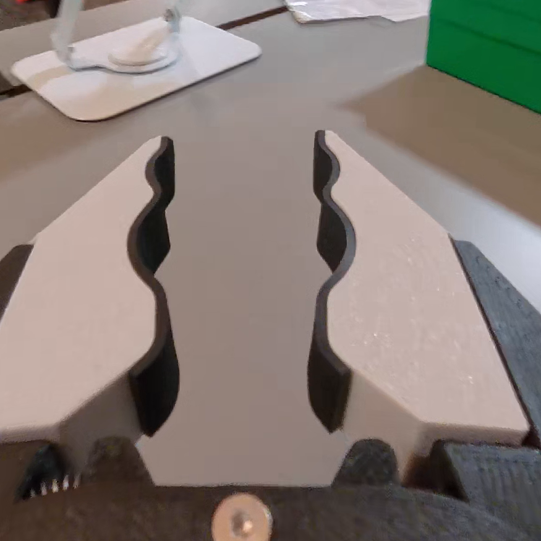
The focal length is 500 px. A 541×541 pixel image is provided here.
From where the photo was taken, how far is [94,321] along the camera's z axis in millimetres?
79

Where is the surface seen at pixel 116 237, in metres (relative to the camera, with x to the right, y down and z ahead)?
(-0.029, -0.007, 0.093)

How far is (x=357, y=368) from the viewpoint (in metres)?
0.074

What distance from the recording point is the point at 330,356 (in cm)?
7.6

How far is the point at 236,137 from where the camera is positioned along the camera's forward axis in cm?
40.1

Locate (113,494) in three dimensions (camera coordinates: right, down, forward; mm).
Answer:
(-17, 23, 57)

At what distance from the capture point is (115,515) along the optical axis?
5.5 centimetres

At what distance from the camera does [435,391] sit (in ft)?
0.237

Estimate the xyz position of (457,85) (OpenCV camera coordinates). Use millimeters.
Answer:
(182, -183, 468)

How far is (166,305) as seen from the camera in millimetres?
81

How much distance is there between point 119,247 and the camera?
0.299 ft

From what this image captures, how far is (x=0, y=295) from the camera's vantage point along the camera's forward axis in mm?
82
